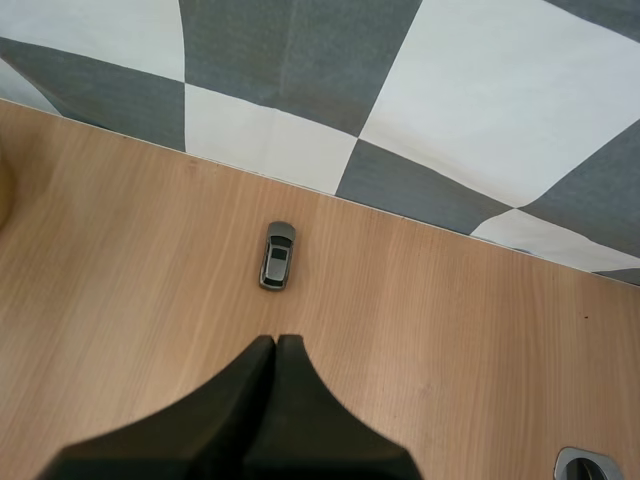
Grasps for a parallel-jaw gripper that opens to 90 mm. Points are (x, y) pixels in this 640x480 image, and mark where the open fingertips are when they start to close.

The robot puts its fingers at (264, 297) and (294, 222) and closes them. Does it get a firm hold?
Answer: Yes

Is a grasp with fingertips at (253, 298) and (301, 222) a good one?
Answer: Yes

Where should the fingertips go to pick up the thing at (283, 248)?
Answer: [[252, 253], [301, 261]]

